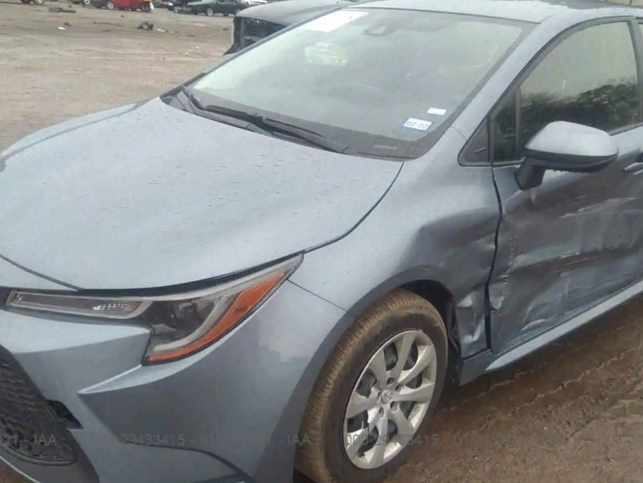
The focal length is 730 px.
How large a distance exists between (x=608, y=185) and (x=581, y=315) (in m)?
0.63

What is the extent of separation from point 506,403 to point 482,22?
1.73 meters

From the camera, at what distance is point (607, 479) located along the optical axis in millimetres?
2834

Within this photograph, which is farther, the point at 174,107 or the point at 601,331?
the point at 601,331

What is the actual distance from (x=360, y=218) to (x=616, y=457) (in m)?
1.56

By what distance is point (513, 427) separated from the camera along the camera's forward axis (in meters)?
3.13

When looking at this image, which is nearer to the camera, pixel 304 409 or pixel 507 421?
pixel 304 409

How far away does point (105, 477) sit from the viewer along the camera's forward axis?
2.12 meters

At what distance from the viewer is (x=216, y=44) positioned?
22.7 meters

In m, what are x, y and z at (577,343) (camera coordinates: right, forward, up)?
(1.38, 3.90, -0.55)

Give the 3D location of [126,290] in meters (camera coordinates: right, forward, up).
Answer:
(-0.55, 2.07, -0.14)

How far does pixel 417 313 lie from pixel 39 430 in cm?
128

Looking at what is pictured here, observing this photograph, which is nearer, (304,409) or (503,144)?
(304,409)

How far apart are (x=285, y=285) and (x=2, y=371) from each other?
872 millimetres

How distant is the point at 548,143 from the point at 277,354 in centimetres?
135

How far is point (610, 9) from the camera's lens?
355 cm

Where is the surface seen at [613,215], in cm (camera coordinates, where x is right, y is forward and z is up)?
(136, 337, 12)

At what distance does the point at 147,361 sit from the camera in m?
2.07

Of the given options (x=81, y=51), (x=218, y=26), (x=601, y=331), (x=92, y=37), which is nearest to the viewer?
(x=601, y=331)

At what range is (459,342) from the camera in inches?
111

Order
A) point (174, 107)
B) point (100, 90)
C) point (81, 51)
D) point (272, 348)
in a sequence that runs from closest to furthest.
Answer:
point (272, 348)
point (174, 107)
point (100, 90)
point (81, 51)

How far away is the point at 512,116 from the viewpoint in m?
2.91

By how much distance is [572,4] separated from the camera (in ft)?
11.8
